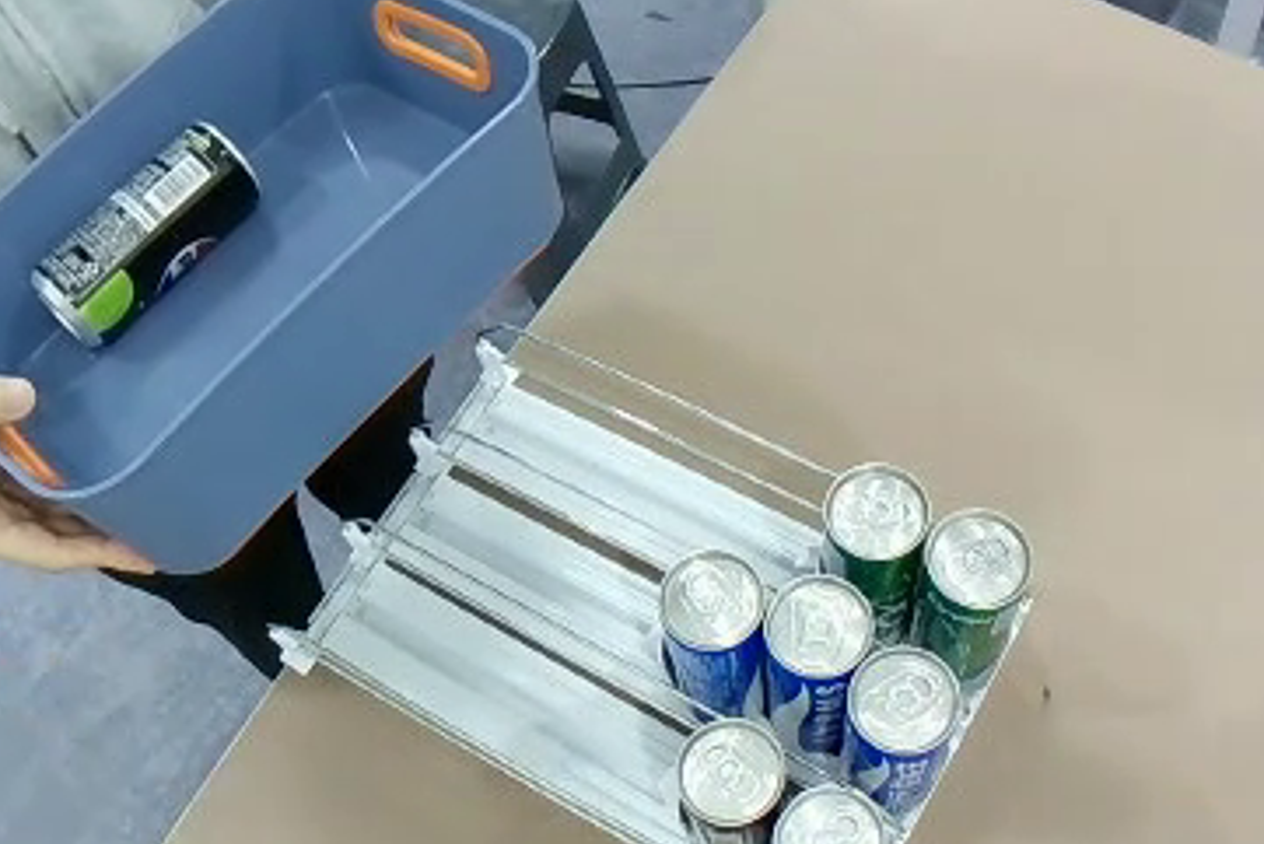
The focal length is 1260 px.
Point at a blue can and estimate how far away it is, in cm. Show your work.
Pixel: (712, 593)
Edges: (663, 635), (761, 635)
Apparent span = 761 − 663 = 98 px
True span ≈ 4.6 cm
Distance = focal length × true span ÷ apparent span = 1260 × 4.6 ÷ 98 = 59.1 cm
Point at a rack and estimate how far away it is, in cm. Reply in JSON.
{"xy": [495, 600], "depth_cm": 75.8}
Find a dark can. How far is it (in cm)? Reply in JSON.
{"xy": [190, 197], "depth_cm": 56.1}
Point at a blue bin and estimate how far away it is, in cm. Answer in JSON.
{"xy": [379, 103], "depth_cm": 62.7}
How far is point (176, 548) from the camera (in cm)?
52.3
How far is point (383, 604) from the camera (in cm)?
77.0
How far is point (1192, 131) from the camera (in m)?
0.809
